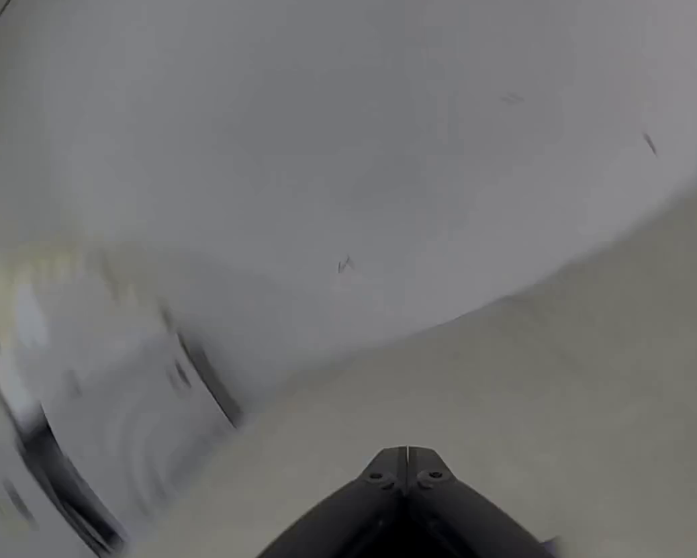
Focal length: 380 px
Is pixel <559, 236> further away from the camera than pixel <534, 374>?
Yes

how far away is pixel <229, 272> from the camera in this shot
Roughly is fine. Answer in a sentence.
Looking through the camera, pixel <229, 272> is about 1.21 meters away.

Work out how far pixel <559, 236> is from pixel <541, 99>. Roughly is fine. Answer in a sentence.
Between pixel <559, 236> and pixel <541, 99>, the distance is 0.38 meters.

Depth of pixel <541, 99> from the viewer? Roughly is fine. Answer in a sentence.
From the lens, pixel <541, 99> is about 0.87 meters away.

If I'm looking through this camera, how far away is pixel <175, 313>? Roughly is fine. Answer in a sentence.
The camera is separated from pixel <175, 313> by 1.31 meters.

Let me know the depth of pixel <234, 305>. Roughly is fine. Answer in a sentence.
Measured from the camera, pixel <234, 305> is 1.24 meters away.

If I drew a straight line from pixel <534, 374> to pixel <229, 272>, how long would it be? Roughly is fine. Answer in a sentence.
The segment joining pixel <534, 374> and pixel <229, 272> has a length of 0.98 meters.

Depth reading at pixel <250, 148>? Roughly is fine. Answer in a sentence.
The distance from the camera to pixel <250, 148> is 1.09 meters.

